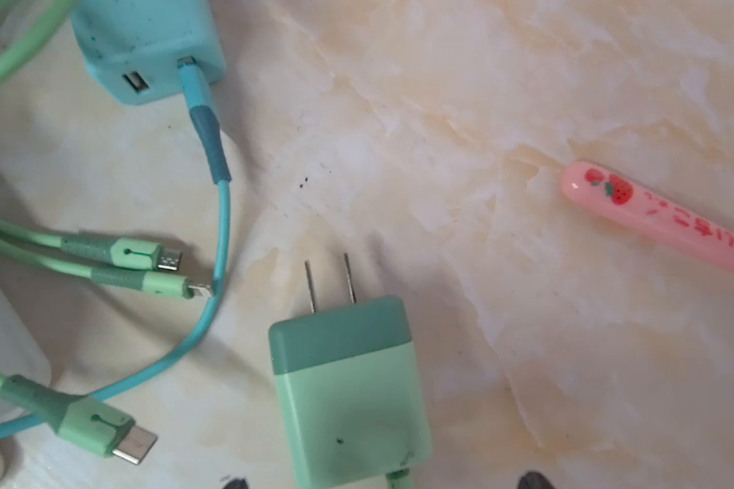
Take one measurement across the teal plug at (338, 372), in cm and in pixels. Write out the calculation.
Physical size ≈ 4.1 cm
Endpoints: (277, 385), (415, 356)
Size in pixels = √((415 − 277)² + (385 − 356)²) = 141 px
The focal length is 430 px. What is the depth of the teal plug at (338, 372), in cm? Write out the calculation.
Distance from the camera = focal length × physical size ÷ size in pixels = 430 × 4.1 ÷ 141 = 12.5 cm
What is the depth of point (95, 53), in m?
0.14
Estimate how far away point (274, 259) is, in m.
0.15
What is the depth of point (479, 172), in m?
0.17
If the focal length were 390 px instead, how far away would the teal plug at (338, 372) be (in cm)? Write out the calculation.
Distance from the camera = focal length × physical size ÷ size in pixels = 390 × 4.1 ÷ 141 = 11.3 cm
